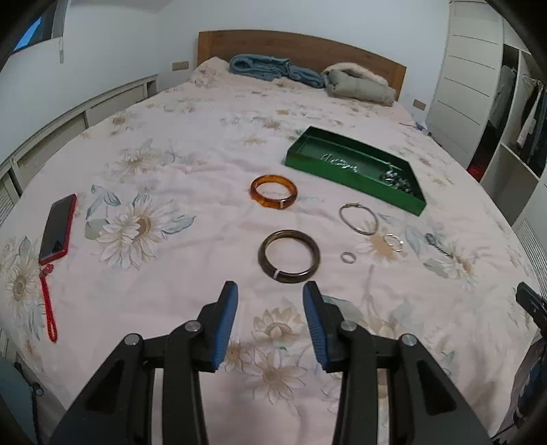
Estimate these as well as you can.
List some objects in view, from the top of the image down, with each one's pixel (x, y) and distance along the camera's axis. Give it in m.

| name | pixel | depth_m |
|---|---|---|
| folded blue blanket | [265, 67] | 1.143 |
| folded blue blanket | [308, 76] | 1.195 |
| grey pillow | [341, 84] | 1.090 |
| green tray | [305, 154] | 0.459 |
| silver jewelry | [343, 163] | 0.446 |
| silver jewelry | [392, 177] | 0.431 |
| amber bangle | [283, 203] | 0.317 |
| silver jewelry | [430, 238] | 0.311 |
| silver ring | [347, 257] | 0.263 |
| dark brown bangle | [280, 276] | 0.233 |

